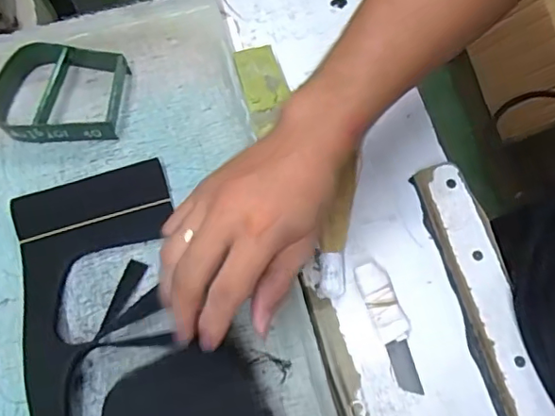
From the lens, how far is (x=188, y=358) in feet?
1.216

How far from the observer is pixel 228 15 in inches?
21.77

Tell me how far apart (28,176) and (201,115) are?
0.506 ft

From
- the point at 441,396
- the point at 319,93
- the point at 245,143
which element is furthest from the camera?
the point at 245,143

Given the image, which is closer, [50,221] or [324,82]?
[324,82]

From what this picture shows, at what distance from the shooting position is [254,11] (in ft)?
1.819

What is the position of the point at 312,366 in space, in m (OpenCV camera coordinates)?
(0.026, 0.117, 0.403)

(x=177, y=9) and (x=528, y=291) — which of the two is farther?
(x=177, y=9)

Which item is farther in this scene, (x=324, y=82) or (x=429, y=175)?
(x=429, y=175)

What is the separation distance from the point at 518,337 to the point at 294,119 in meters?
0.241

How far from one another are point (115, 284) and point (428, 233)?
26.3cm

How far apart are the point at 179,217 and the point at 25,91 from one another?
23.3cm

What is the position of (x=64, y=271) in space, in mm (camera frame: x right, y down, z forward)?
(-166, 49, 423)

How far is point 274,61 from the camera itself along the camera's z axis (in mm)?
500

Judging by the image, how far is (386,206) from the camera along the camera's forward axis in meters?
0.480

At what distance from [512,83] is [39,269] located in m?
0.841

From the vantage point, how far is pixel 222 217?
328mm

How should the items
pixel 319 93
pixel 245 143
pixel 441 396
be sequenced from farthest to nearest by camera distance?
1. pixel 245 143
2. pixel 441 396
3. pixel 319 93

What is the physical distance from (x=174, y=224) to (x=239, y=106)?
6.25 inches

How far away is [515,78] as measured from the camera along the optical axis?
956mm

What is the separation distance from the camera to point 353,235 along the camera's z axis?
47.1cm

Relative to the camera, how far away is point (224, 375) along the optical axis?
14.30 inches

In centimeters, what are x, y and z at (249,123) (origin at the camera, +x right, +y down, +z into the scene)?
(-2.4, -7.4, 47.4)
